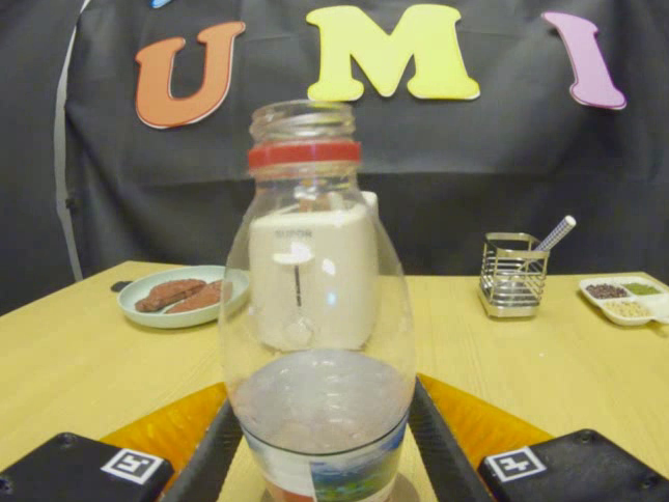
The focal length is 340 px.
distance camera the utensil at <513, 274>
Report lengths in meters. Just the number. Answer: 0.375
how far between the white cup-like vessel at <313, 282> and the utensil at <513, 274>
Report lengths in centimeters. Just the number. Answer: 36.4
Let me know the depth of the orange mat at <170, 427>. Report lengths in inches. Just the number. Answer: 3.7
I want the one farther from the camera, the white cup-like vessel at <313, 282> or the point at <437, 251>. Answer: point at <437, 251>
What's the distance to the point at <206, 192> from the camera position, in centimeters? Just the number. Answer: 69.0
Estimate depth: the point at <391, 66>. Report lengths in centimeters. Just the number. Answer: 56.9
